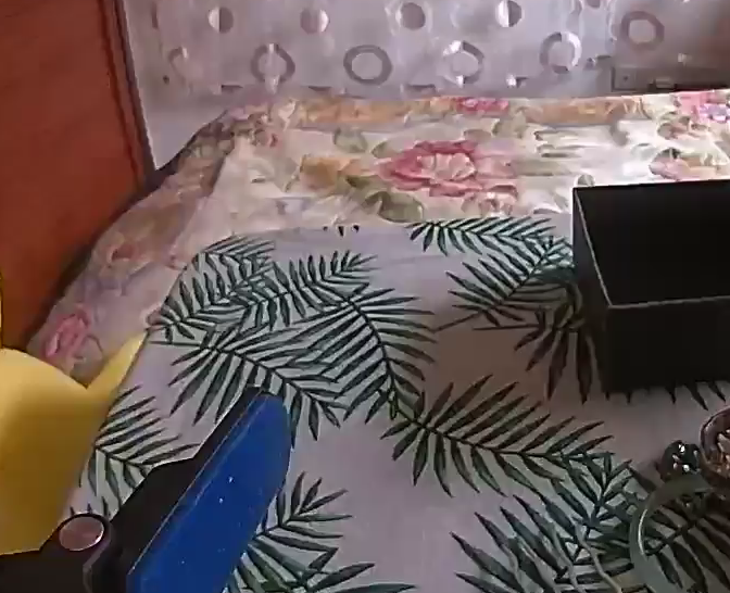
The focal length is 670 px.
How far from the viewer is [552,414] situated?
325 mm

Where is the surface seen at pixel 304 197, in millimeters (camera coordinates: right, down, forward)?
(-110, -173, 1189)

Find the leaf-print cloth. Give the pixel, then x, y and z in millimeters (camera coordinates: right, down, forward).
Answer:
(366, 332), at (1, 22, 407)

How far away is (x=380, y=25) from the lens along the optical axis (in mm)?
2074

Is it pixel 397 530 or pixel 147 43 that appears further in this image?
pixel 147 43

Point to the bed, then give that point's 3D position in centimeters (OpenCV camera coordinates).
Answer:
(344, 159), at (-4.5, -27.2, 133.4)

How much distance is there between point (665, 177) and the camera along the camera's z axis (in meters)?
1.114

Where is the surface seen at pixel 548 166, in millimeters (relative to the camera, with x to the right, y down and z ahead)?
(343, -245, 1211)

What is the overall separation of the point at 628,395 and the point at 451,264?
16.6 centimetres

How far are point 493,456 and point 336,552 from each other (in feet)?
0.291

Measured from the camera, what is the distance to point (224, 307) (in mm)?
450

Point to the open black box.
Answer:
(703, 289)

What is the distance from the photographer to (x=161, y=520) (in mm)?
84

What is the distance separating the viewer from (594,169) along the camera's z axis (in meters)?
1.179

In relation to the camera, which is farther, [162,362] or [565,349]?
[162,362]

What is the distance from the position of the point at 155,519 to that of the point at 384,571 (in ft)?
0.682

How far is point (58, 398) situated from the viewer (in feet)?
2.003

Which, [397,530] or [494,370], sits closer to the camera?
[397,530]

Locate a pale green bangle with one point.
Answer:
(692, 560)

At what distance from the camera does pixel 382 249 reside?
48.0 centimetres

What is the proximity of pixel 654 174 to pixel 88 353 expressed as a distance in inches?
38.92
